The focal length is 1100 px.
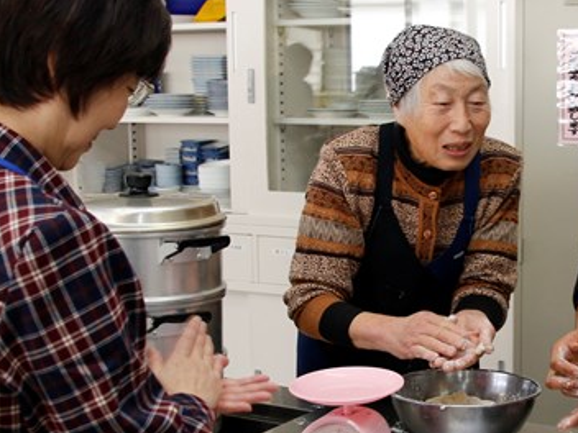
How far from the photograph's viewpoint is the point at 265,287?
4.01 m

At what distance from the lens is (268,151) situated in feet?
13.2

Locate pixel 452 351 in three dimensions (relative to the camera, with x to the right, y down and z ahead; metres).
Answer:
(0.30, 0.25, 1.98)

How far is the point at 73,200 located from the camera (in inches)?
47.8

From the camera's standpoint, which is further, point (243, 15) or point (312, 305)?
point (243, 15)

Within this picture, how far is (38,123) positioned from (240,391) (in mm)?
417

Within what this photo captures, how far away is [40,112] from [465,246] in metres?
1.32

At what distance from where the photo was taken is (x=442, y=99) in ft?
7.30

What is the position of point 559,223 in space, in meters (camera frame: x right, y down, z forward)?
(0.84, 0.02, 3.39)

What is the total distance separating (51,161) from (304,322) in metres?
1.12

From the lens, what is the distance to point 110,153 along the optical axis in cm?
480

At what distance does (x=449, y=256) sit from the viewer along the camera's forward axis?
232 centimetres

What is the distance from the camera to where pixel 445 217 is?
2323 mm

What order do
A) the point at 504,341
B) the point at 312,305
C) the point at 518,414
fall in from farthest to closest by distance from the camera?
the point at 504,341 > the point at 312,305 > the point at 518,414

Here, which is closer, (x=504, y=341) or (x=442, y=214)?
(x=442, y=214)

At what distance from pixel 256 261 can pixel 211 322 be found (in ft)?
4.83

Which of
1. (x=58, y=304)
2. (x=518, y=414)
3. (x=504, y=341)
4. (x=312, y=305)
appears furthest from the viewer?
(x=504, y=341)

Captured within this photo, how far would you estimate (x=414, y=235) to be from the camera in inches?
90.8

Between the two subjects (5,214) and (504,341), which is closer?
(5,214)

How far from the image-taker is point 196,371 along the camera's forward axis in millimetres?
1275

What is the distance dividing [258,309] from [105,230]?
9.77 ft

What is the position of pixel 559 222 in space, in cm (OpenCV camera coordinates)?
(84, 2, 339)

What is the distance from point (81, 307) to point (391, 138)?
137 centimetres
